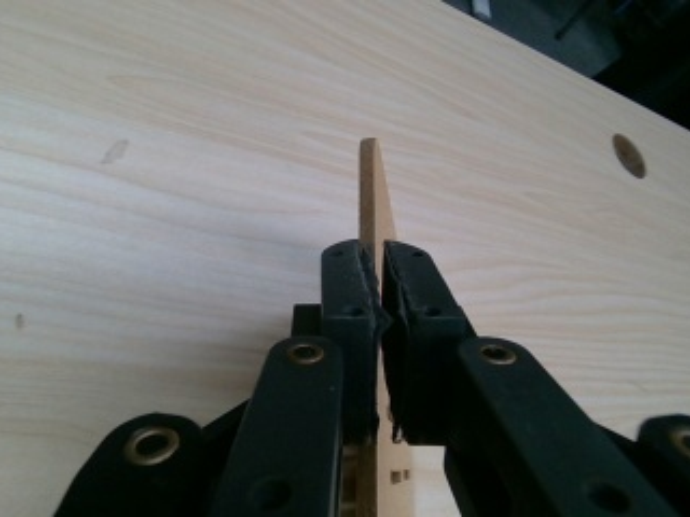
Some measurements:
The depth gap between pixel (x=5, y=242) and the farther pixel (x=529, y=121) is 22.2cm.
